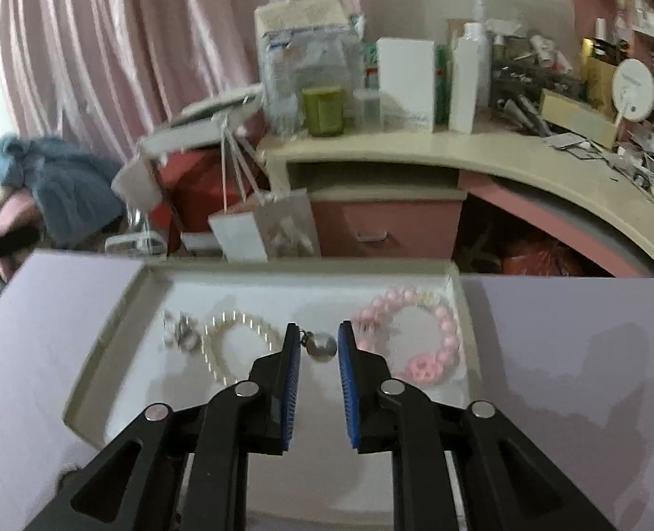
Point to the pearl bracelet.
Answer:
[234, 339]

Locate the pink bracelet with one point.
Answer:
(421,334)

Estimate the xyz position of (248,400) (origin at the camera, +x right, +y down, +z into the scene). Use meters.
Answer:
(-0.021, 0.036, 0.072)

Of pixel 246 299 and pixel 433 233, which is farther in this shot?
pixel 433 233

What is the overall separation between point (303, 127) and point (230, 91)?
36.2 centimetres

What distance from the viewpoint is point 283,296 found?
0.25 metres

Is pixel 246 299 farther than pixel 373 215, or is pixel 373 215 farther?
pixel 373 215

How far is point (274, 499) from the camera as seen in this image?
136 millimetres

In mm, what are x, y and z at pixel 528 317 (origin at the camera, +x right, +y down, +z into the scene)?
(168, 44, 202)

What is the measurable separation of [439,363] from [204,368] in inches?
6.84

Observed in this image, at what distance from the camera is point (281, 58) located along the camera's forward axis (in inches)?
17.03

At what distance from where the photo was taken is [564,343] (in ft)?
0.58

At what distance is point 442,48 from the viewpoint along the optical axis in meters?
0.42

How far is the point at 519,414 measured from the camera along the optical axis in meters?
0.15

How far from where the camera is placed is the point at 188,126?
0.45 meters

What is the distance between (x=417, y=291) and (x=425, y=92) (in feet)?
1.41

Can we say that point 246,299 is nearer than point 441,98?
Yes

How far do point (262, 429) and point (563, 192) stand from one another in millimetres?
529

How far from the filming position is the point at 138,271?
259 millimetres

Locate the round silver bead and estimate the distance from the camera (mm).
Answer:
[322,346], 120 mm
